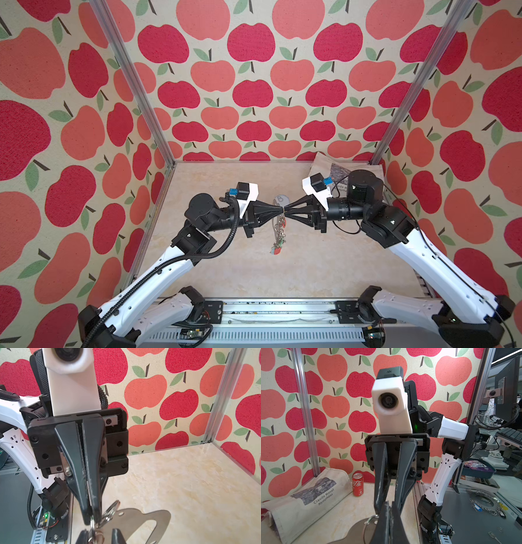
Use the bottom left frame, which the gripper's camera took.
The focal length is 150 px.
<question>The spot at pixel (151, 441) — depth?
a) 86.0 cm b) 154.1 cm</question>
<answer>a</answer>
<question>If I'm looking through this camera, how far away is the spot at pixel (188, 538)?
a) 49.5 cm b) 29.1 cm</question>
<answer>a</answer>
<question>How much distance separates the camera from the spot at pixel (199, 410)?
a) 83.8 cm b) 53.5 cm</question>
<answer>a</answer>
<question>camera to the spot at pixel (260, 467) distance pls
a) 70.9 cm b) 122.8 cm c) 212.9 cm</question>
<answer>a</answer>
<question>does the camera sit more than 20 cm from the spot at pixel (117, 349)
a) No b) Yes</question>
<answer>b</answer>
<question>Quick sanity check: the spot at pixel (219, 406) more than 40 cm out from the camera?
a) No b) Yes</question>
<answer>b</answer>
<question>Between the spot at pixel (186, 399) and the spot at pixel (117, 349), how far is it?
a) 71.1 cm b) 38.7 cm</question>
<answer>b</answer>
